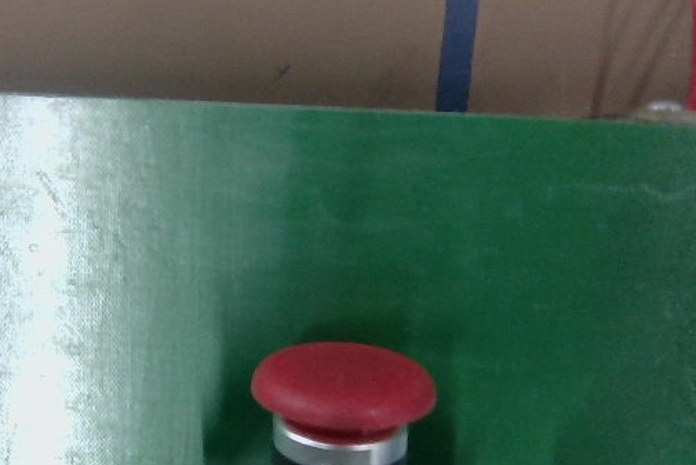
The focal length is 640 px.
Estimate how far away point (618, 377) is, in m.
0.15
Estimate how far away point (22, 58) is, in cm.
21.8
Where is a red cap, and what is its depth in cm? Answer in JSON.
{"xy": [336, 392], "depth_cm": 13.5}
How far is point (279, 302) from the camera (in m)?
0.16
